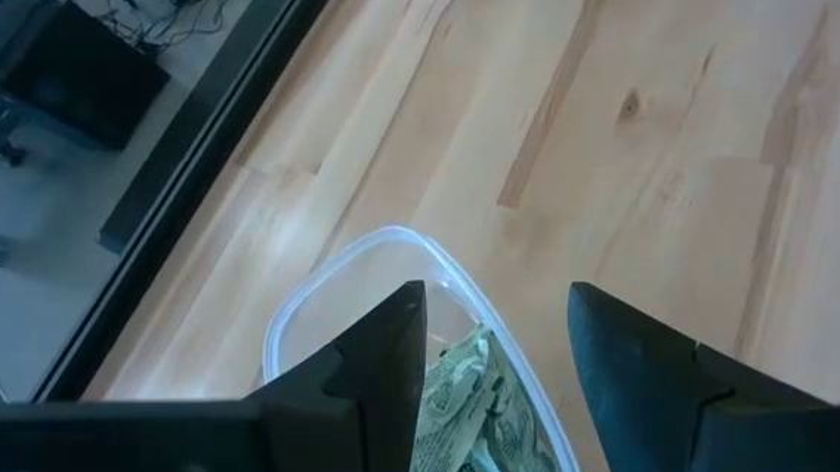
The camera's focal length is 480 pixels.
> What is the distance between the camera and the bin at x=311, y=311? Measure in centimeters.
Approximately 26.3 centimetres
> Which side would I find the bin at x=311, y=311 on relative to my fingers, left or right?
Left
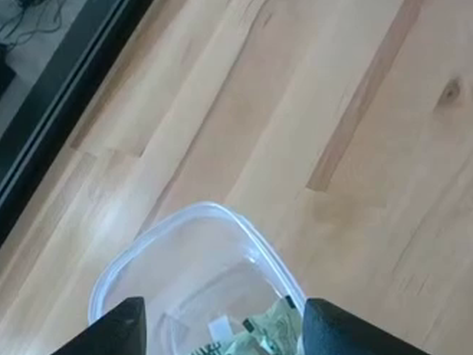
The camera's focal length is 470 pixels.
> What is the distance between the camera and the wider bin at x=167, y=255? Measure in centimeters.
Approximately 27.6 centimetres
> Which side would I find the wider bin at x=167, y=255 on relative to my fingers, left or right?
Left
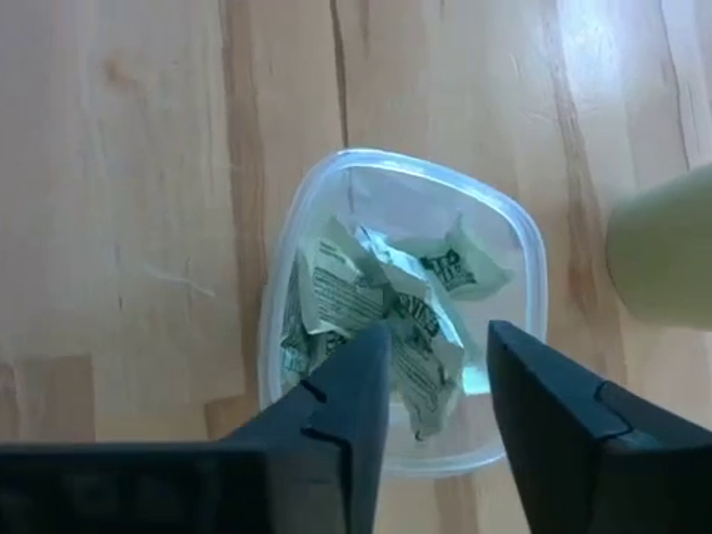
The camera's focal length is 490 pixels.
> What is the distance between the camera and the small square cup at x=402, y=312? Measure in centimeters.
Approximately 14.3 centimetres
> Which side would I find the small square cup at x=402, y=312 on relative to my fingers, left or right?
Left
